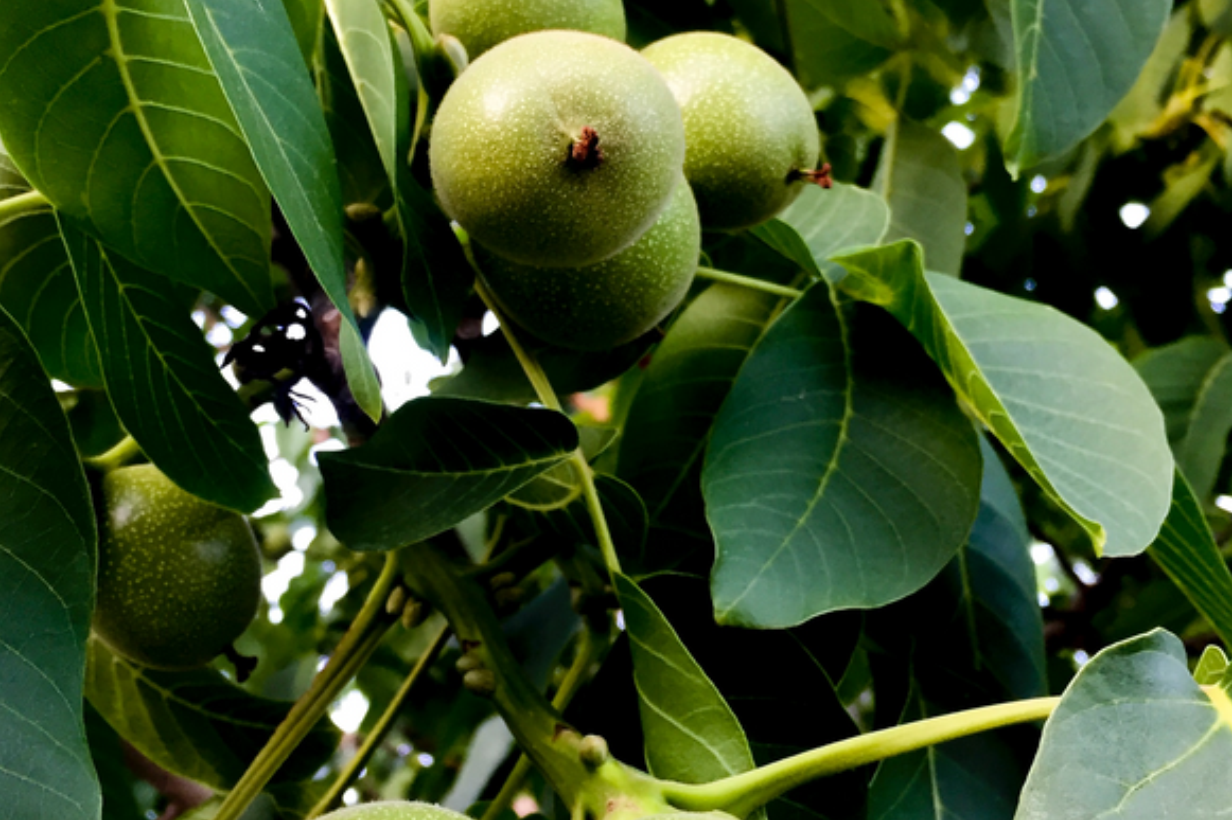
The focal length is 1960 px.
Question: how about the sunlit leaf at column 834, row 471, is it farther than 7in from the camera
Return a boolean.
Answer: True

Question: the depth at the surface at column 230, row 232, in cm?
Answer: ~32.6cm

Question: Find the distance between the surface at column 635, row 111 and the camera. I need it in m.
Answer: ~0.304m

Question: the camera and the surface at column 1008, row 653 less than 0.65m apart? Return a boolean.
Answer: True

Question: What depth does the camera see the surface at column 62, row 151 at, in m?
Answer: ~0.312m

